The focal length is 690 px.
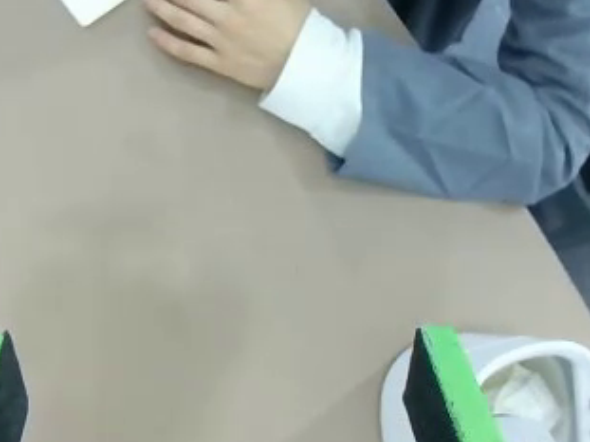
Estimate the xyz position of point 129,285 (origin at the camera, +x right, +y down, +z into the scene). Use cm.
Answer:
(-12.5, 5.0, 51.1)

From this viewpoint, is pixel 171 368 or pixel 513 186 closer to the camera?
pixel 171 368

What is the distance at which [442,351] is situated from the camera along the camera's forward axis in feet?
0.412

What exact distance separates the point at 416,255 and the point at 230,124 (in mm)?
188

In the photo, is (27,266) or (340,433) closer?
(27,266)

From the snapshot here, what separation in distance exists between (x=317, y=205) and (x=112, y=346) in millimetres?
195

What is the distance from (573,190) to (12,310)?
3.453ft

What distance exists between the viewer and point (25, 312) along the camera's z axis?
489mm

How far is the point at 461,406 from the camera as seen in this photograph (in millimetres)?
111

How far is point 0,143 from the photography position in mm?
495

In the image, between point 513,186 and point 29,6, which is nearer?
point 29,6

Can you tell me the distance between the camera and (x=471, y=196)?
56.3 centimetres

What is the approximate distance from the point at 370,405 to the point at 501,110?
26.0 cm

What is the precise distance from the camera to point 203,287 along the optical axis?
52.5 centimetres

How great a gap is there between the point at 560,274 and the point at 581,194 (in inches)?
26.56

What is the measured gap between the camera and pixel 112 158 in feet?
1.693

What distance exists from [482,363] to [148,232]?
262mm

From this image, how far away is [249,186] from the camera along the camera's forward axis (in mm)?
541

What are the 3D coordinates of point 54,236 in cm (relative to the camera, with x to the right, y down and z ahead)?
(-18.2, 1.3, 50.0)

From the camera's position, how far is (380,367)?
556 mm

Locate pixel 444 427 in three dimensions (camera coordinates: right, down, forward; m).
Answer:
(0.026, 0.036, 0.114)
